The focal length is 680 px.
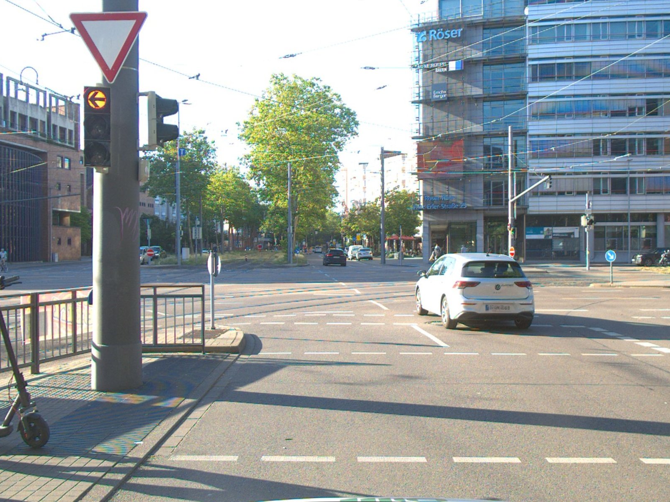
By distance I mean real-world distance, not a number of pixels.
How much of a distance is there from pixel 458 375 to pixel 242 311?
9.93 metres

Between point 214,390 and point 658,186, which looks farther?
point 658,186

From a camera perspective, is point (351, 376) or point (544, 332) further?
point (544, 332)

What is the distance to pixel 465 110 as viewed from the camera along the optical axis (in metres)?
63.0

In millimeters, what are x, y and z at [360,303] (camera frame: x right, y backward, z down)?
(727, -19209, 1424)

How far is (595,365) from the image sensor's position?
29.6ft

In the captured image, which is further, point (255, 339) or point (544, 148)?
point (544, 148)

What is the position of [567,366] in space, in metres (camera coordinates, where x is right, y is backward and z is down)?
(3.09, -8.90, 1.47)

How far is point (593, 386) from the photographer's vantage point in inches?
301

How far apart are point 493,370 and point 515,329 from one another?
4500 mm

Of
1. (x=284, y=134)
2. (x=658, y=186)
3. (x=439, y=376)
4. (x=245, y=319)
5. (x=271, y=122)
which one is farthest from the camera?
(x=284, y=134)

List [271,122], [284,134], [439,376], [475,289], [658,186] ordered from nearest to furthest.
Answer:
[439,376]
[475,289]
[658,186]
[271,122]
[284,134]

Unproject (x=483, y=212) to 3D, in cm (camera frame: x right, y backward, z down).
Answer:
(1377, -6247, -342)

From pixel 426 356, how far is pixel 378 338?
6.81 ft

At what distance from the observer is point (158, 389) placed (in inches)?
293

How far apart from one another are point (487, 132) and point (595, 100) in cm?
961

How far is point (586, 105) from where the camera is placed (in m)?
59.0

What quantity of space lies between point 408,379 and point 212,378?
233cm

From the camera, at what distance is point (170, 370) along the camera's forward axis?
28.0 ft

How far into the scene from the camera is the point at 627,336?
39.7 ft

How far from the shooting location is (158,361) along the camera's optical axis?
30.3 ft

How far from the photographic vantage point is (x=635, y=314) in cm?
1587

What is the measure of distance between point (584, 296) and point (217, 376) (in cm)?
1562
